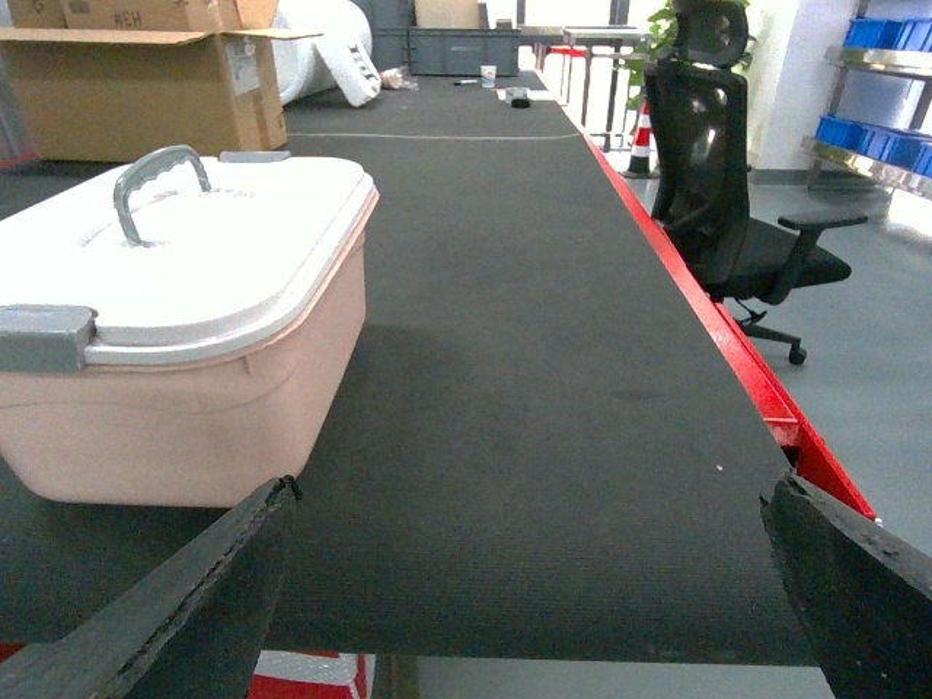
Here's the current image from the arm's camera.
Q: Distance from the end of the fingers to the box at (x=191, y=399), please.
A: approximately 10.4 in
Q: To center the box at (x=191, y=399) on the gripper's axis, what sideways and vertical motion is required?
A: 6.4 in to the left; 4.1 in down
